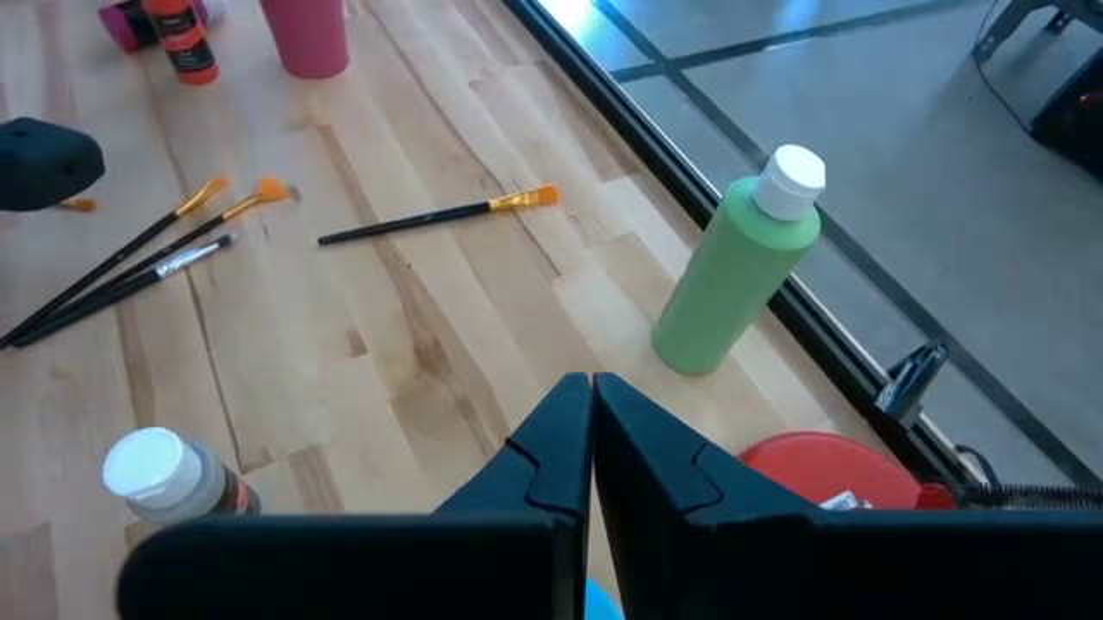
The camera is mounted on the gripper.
> Guess how far the green bottle is from the lens. Tell me briefly.
Roughly 28.7 centimetres.
> Before I do anything, I need to know how wide the green bottle is. Tell me briefly.
4.7 centimetres, roughly.
